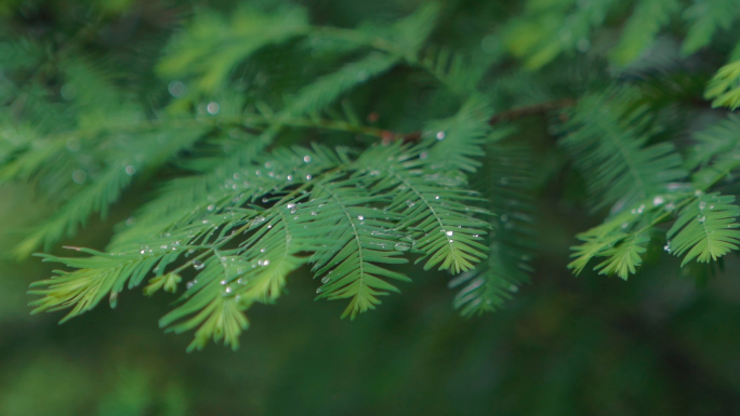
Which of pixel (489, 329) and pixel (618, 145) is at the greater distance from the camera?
pixel (489, 329)
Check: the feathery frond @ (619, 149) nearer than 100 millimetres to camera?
no
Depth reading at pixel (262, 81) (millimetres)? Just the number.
353
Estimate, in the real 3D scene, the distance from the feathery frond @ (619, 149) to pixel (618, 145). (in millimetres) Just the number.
2
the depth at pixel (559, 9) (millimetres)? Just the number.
343
